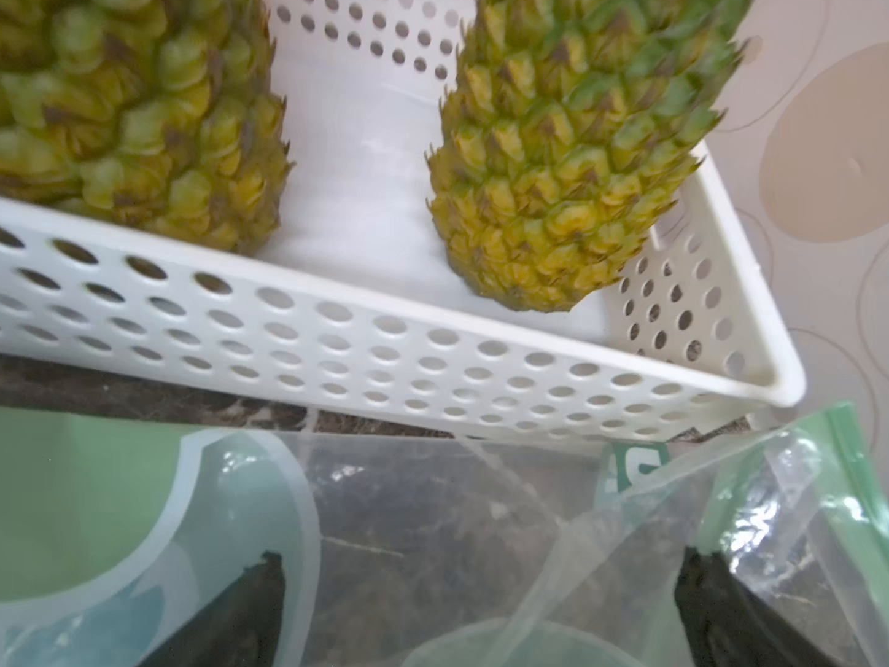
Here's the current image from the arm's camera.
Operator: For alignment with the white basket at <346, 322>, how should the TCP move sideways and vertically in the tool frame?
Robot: left: 37 millimetres, then up: 44 millimetres
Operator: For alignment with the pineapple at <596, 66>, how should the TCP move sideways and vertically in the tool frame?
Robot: right: 33 millimetres, then up: 103 millimetres
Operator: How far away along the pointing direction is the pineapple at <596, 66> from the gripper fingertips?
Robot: around 83 millimetres
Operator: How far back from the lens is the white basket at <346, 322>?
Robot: around 111 millimetres
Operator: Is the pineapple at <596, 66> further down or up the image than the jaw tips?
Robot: up
